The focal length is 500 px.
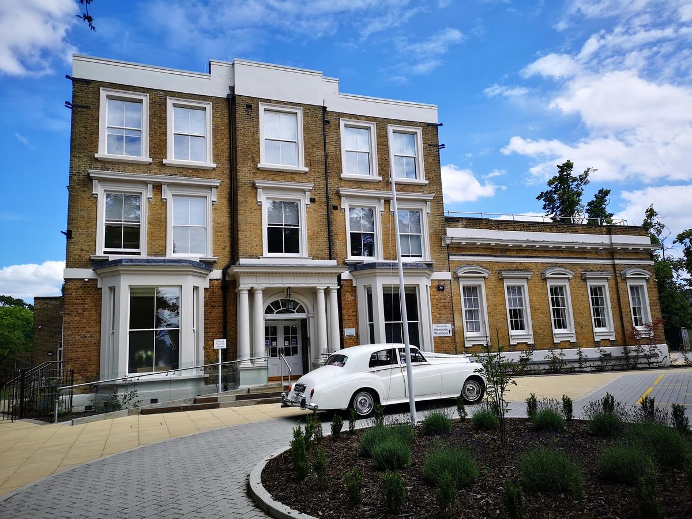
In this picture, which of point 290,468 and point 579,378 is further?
point 579,378

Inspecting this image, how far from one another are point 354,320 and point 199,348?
5766 mm

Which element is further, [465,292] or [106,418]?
[465,292]

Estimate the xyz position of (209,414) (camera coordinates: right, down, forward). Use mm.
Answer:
(-3564, 4061, 12953)

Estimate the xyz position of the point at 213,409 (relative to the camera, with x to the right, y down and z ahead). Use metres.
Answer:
(-3.73, 4.23, 13.97)

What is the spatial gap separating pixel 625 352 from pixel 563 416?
58.2 feet

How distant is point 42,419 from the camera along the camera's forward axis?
13.6 meters

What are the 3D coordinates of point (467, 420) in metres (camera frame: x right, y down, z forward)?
(2.30, 3.04, 9.38)

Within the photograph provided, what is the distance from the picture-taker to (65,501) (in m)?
6.08

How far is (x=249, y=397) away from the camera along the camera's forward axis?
1504 cm

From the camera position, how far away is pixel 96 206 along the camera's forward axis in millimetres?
16484

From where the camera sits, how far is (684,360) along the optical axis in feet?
90.3

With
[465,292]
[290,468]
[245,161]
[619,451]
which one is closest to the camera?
[619,451]

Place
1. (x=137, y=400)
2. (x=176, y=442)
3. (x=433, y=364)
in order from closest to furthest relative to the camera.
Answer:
(x=176, y=442) < (x=433, y=364) < (x=137, y=400)

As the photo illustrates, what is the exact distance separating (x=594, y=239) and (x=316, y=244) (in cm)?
1508

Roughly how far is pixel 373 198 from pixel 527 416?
1214 centimetres

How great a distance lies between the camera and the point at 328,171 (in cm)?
1977

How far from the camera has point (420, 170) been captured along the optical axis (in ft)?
70.2

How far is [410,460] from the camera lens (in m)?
6.31

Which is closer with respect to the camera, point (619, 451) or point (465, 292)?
point (619, 451)

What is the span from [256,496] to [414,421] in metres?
3.86

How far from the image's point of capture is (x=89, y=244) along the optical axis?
16141mm

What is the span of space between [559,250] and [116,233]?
767 inches
